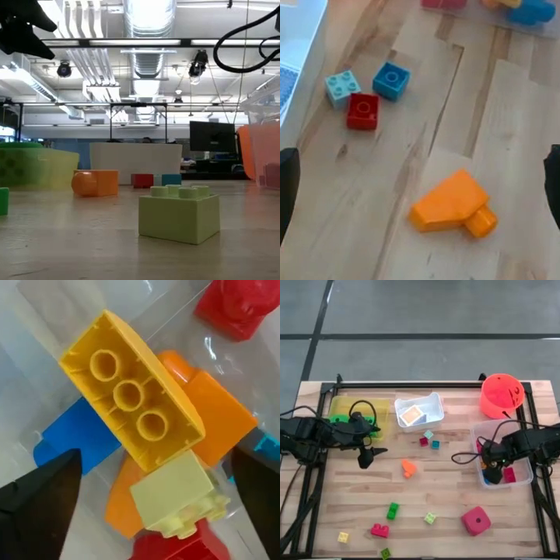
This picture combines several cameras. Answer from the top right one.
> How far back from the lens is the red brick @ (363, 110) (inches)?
Estimated at 14.4 in.
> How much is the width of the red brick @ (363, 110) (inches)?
Probably around 1.3 in.
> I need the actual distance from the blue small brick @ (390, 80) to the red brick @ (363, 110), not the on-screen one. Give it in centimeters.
Roughly 5.0 cm in a straight line.
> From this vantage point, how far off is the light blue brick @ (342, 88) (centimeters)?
36.8 cm.
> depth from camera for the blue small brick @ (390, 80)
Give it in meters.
0.389 m or so.
